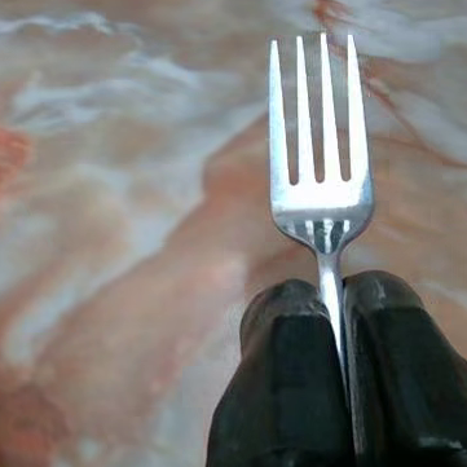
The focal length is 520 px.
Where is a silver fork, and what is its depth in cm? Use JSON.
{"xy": [326, 212], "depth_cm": 11.5}
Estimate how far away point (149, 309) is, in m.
0.161
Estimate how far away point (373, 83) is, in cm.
25.2
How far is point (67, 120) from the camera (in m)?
0.217
